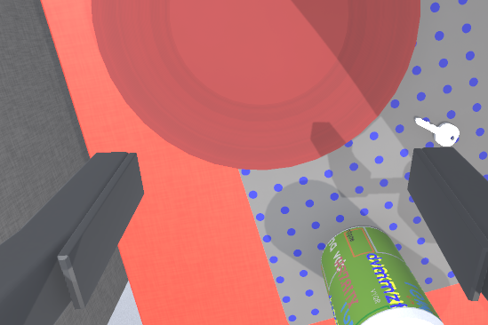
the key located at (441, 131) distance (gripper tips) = 28cm
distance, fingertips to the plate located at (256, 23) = 22cm
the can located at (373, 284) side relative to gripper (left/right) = Right
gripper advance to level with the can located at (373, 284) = 12cm
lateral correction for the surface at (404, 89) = 11cm right
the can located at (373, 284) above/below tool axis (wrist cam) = 17cm down
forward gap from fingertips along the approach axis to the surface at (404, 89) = 22cm
